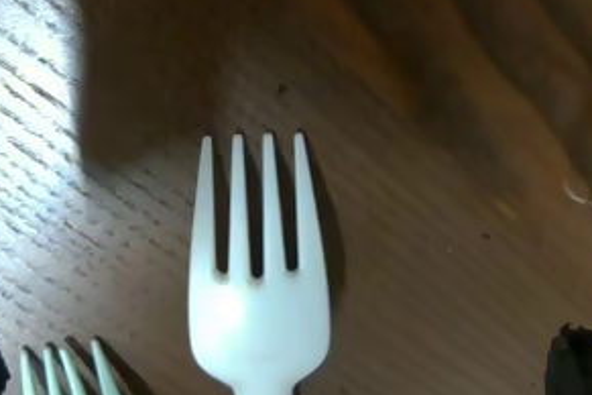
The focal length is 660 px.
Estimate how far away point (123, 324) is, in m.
0.134
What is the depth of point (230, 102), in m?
0.110
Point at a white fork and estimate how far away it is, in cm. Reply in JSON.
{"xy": [259, 316], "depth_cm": 12.2}
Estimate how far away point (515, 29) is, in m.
0.105
